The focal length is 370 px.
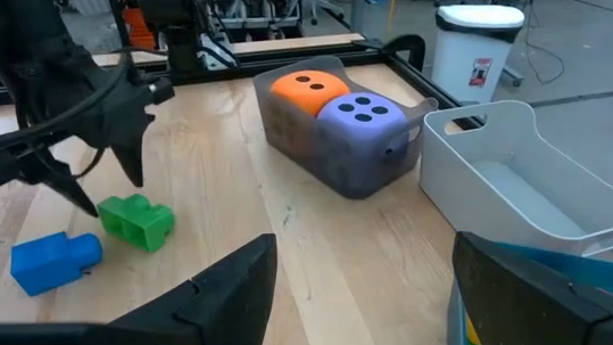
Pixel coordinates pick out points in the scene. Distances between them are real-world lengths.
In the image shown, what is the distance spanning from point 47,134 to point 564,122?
2.653 metres

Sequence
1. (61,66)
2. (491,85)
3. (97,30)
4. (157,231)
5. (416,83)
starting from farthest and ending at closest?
(97,30) → (491,85) → (416,83) → (157,231) → (61,66)

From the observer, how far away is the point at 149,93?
316 mm

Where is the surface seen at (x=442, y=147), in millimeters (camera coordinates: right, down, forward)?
(131, -24, 346)

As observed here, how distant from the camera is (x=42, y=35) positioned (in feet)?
0.899

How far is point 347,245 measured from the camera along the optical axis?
0.347 metres

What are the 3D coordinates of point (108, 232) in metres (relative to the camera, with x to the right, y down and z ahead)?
(-0.191, 0.059, 0.363)

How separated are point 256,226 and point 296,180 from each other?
8.2 cm

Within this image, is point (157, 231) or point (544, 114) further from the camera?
point (544, 114)

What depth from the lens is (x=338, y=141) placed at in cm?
37.4

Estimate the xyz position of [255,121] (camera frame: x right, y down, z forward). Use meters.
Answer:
(-0.072, -0.073, 0.537)

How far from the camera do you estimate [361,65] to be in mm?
705

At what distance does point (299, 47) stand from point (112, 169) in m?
0.444

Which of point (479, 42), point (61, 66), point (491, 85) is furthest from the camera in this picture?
point (491, 85)

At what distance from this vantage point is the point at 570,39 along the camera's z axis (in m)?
3.458

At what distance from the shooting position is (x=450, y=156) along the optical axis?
335 mm

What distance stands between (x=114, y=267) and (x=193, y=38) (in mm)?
405

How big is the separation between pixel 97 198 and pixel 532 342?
0.433 meters

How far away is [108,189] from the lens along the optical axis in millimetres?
419

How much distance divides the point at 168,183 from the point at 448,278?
0.312 meters

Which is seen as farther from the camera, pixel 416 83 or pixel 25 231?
pixel 416 83

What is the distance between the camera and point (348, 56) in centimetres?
69.9

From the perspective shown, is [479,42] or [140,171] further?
[479,42]
